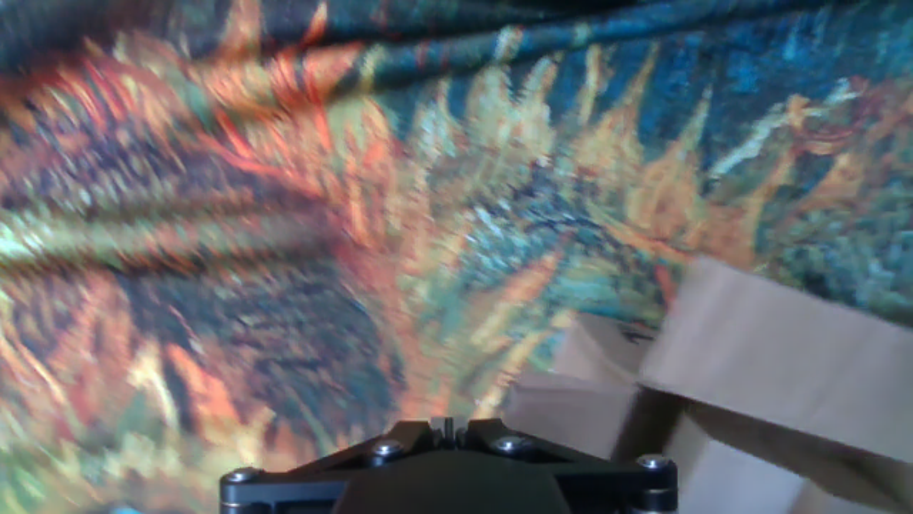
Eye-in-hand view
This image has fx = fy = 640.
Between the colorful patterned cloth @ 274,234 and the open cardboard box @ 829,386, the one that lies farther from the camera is the colorful patterned cloth.
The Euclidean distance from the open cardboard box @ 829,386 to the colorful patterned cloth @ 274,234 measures 28.9 cm.
